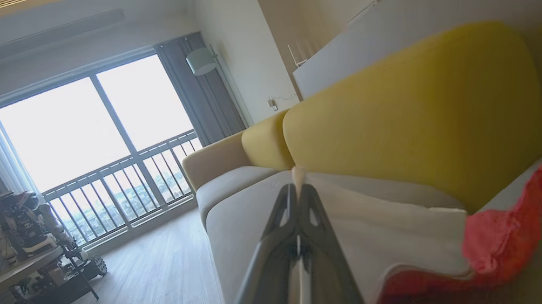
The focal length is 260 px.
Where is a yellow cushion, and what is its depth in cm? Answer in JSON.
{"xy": [432, 121], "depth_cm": 62.3}
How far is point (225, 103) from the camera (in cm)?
353.0
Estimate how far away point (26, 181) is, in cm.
286.9
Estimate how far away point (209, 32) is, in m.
3.02
